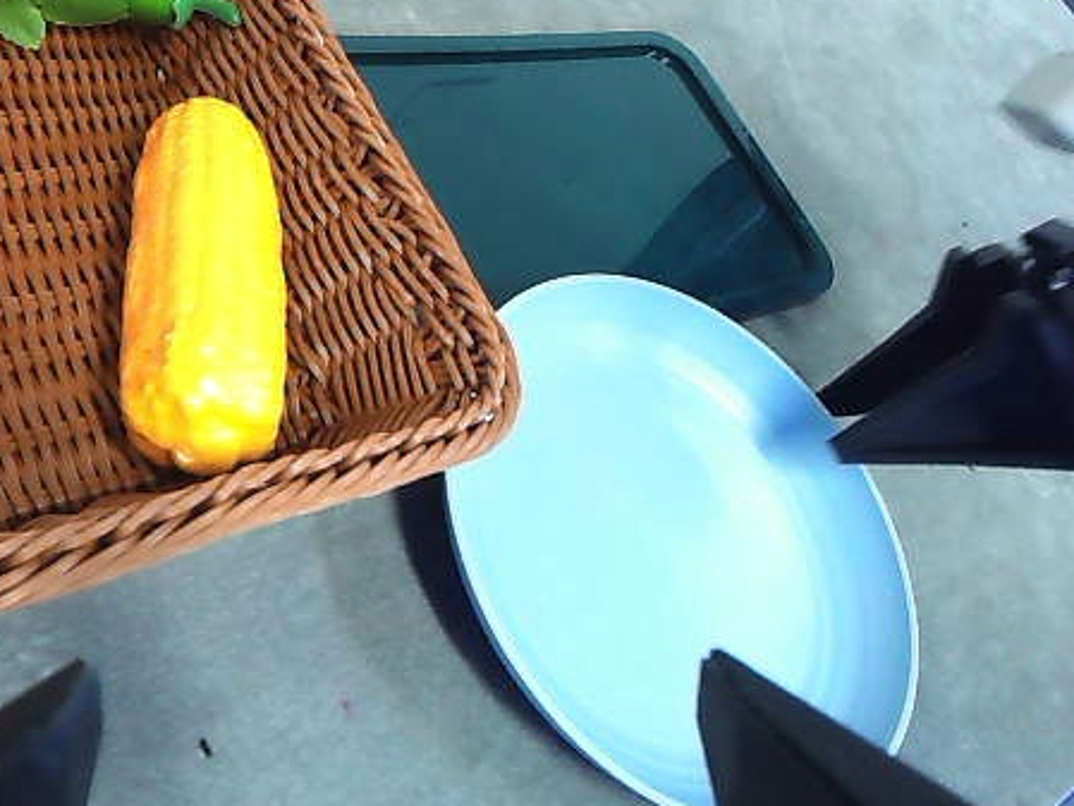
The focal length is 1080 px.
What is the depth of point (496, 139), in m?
0.467
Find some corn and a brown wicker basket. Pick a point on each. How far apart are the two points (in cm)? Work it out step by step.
Corn: pixel (202, 350), depth ≈ 28.1 cm
Brown wicker basket: pixel (5, 493), depth ≈ 28.6 cm
Gap across the image ≈ 6.4 cm
Depth gap = 28.6 − 28.1 = 0.5 cm
Distance = √(gap across the image² + depth gap²) = √(6.4² + 0.5²) = 6.4 cm
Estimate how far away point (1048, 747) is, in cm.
43.9
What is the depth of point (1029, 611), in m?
0.477
